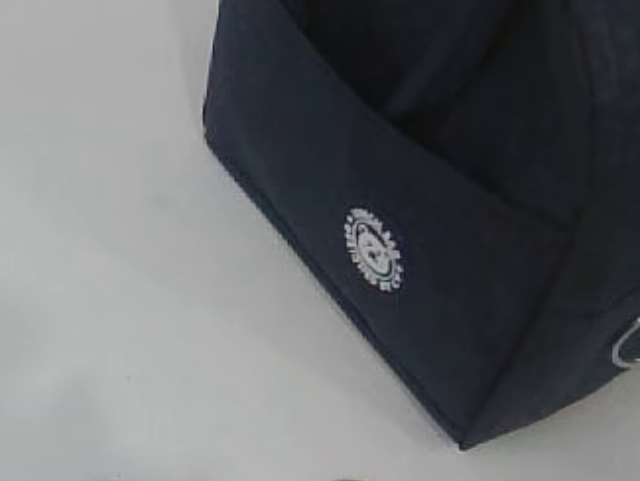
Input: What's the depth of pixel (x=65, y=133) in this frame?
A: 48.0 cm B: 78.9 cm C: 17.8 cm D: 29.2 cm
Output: A: 48.0 cm
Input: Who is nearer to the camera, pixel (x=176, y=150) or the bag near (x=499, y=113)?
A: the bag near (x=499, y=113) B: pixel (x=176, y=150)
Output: A: the bag near (x=499, y=113)
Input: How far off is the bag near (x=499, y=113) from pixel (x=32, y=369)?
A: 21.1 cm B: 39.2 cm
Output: A: 21.1 cm
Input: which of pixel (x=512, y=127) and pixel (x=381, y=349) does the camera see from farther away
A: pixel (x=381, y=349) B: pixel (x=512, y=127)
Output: A: pixel (x=381, y=349)
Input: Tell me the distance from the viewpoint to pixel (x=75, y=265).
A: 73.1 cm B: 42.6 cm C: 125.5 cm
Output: B: 42.6 cm
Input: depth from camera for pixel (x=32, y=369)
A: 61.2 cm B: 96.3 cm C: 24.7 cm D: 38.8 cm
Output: D: 38.8 cm
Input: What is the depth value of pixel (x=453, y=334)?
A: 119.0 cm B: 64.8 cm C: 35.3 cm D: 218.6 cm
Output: C: 35.3 cm
